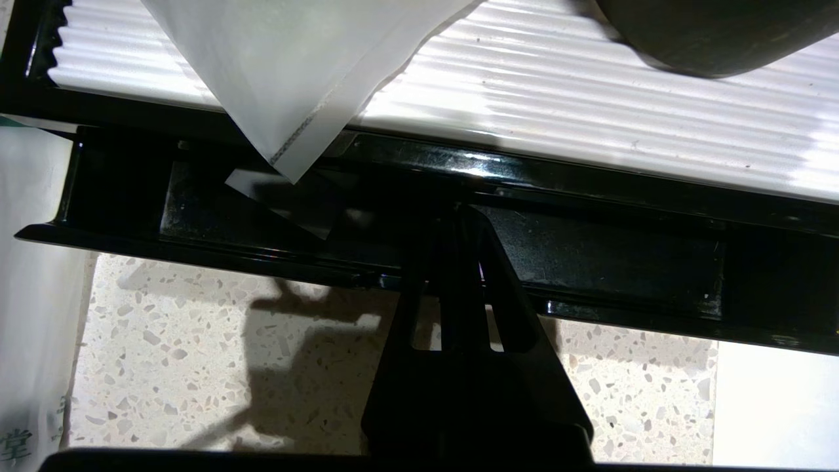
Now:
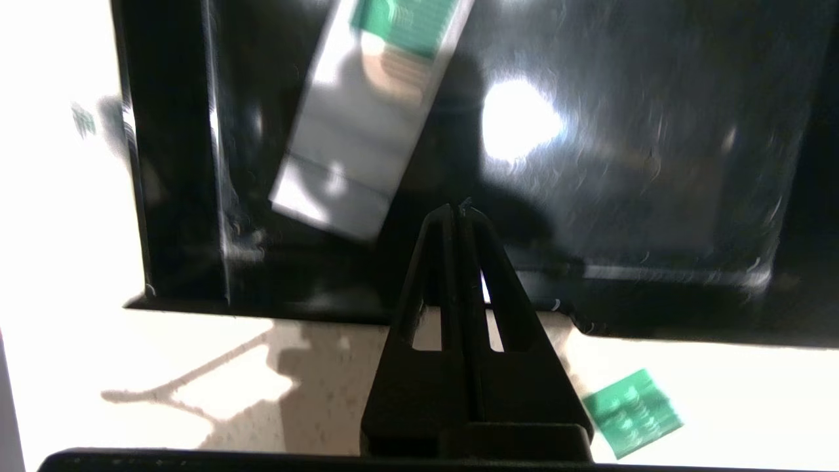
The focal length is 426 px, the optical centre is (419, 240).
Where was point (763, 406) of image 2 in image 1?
out of view
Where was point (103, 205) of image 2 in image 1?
out of view
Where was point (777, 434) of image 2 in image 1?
out of view
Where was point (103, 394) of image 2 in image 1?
out of view
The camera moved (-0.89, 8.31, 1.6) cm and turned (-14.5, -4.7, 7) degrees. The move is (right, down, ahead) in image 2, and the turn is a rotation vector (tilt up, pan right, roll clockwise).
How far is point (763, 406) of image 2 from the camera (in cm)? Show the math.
In image 1: out of view, so can't triangulate
Depth ~ 16.1 cm
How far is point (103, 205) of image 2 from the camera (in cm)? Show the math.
In image 1: out of view, so can't triangulate
Depth ~ 16.6 cm
